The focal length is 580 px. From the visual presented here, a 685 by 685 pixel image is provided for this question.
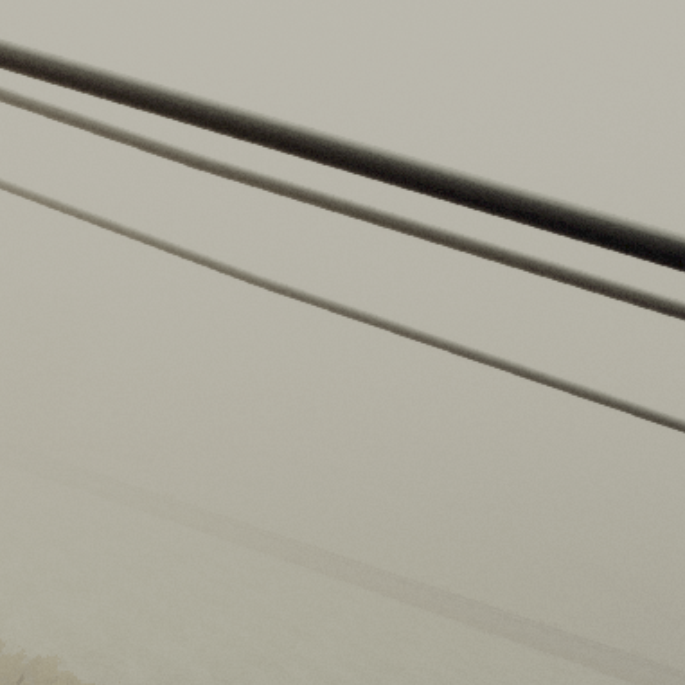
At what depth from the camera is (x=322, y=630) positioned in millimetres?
32068

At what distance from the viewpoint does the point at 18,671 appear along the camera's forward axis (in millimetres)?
18521

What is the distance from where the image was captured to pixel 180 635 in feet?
86.8

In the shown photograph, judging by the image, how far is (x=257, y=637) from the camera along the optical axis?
28566 millimetres

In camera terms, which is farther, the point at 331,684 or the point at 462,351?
the point at 331,684

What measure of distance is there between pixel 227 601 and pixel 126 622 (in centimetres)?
766

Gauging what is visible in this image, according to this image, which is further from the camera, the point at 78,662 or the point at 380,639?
the point at 380,639

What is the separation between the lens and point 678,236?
1152mm

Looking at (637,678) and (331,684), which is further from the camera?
(637,678)

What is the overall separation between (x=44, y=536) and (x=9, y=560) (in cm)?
566

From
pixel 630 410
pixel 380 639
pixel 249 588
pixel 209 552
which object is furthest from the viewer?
pixel 209 552

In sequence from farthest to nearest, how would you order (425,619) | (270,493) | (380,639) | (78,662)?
(270,493)
(425,619)
(380,639)
(78,662)

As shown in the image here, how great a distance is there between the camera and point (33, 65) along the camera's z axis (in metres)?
1.61
